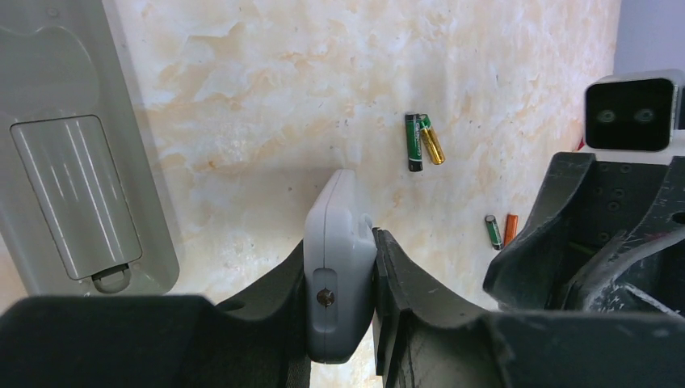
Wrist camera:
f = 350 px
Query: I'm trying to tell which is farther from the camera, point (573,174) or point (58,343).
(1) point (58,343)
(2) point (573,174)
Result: (2) point (573,174)
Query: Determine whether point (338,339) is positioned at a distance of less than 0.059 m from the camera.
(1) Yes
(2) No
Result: (2) No
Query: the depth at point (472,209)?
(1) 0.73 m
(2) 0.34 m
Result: (2) 0.34 m
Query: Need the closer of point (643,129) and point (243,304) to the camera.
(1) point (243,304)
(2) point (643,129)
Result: (1) point (243,304)
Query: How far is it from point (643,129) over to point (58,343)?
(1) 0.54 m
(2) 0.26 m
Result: (2) 0.26 m
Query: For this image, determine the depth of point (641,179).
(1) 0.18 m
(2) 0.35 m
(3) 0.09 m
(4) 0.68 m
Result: (1) 0.18 m
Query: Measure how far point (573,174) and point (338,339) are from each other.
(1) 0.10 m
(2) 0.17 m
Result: (2) 0.17 m
